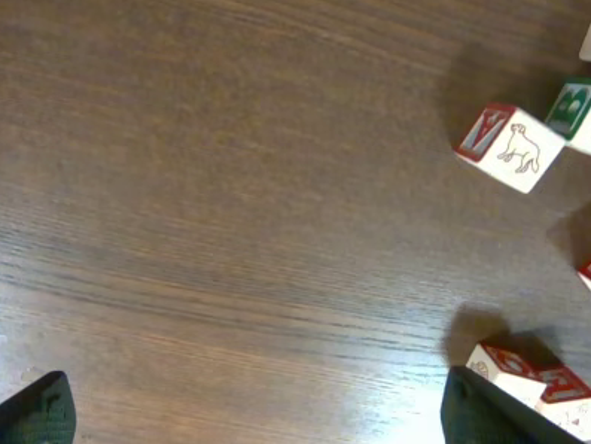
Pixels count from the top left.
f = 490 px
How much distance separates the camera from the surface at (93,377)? 28.2 centimeters
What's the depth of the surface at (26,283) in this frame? 25.8 centimeters
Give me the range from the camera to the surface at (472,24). 23.8 centimeters
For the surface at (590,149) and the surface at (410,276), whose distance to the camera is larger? the surface at (410,276)
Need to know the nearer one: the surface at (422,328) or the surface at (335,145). the surface at (335,145)
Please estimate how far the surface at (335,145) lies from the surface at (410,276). 8.8 centimeters
